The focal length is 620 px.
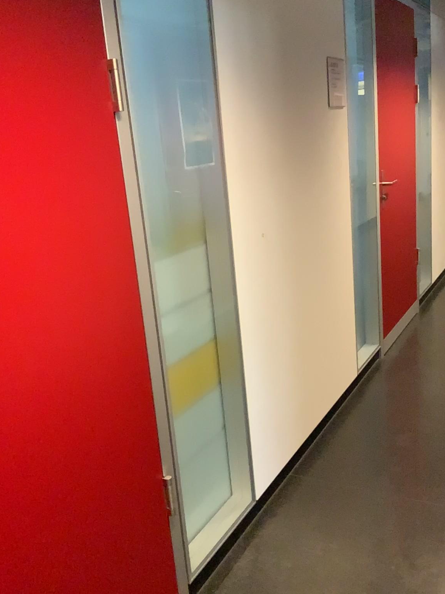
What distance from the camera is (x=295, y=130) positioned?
97.9 inches

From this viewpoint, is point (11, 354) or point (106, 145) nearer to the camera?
point (11, 354)

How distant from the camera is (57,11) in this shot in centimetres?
135

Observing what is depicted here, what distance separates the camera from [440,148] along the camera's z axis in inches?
194

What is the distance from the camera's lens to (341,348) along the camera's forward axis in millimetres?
3122

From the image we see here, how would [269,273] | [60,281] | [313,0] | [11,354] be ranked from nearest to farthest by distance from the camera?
1. [11,354]
2. [60,281]
3. [269,273]
4. [313,0]

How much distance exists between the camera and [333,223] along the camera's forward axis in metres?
2.93

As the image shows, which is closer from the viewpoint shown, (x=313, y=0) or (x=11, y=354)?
(x=11, y=354)

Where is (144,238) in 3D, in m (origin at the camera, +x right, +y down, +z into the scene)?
(-0.21, -0.16, 1.65)

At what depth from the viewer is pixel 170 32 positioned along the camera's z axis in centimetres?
188

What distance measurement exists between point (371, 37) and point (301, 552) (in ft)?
8.57

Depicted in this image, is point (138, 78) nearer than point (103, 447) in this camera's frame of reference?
No

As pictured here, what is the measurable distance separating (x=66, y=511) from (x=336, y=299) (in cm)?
188

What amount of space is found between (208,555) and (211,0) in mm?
1799

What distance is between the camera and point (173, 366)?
201cm

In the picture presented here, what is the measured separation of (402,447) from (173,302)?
54.9 inches

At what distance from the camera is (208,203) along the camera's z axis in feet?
6.81

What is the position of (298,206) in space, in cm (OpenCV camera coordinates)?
(32, -38, 255)

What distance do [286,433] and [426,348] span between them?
1.64 meters

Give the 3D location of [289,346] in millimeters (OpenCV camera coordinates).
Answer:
(279, 203, 2558)

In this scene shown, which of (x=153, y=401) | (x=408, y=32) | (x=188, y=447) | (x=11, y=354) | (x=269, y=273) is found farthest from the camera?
(x=408, y=32)

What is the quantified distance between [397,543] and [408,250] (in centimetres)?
258

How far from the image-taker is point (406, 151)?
12.8ft
